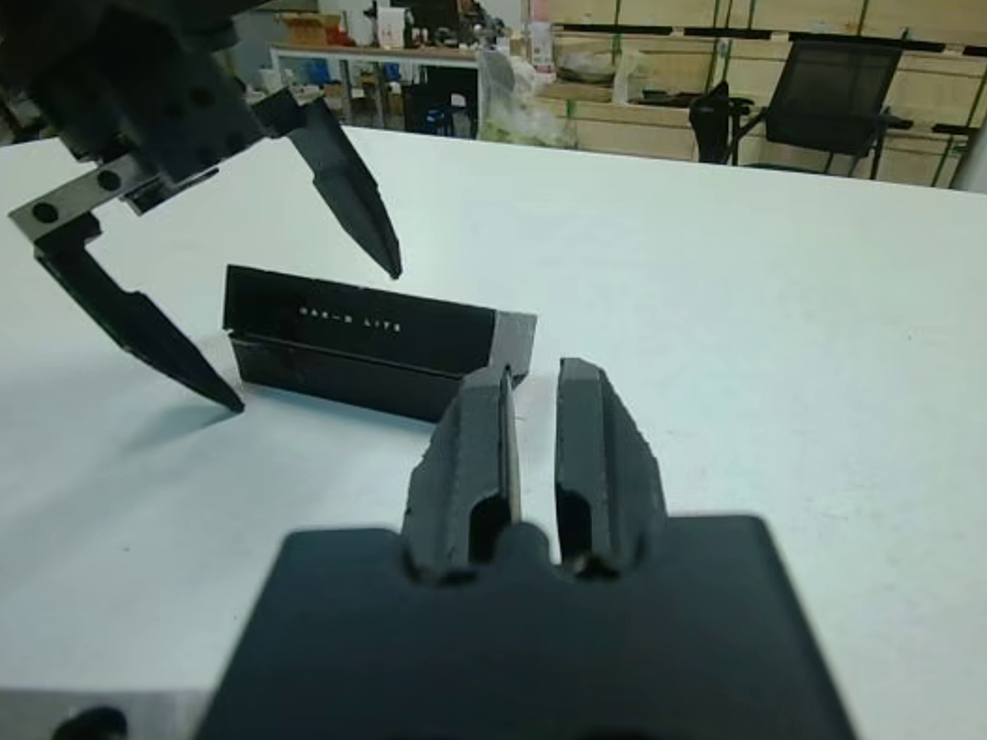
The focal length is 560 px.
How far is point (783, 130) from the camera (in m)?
2.10
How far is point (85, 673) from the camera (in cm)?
13.0
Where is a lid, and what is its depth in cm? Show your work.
Location: (379, 345)
Edges: (352, 354), (363, 289)
Size in pixels = √((363 - 352)² + (354 - 289)²) = 66 px
Real size ≈ 2.5 cm
Depth = focal length × real size / size in pixels = 560 × 2.5 / 66 = 21.2 cm
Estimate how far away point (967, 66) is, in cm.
201.7
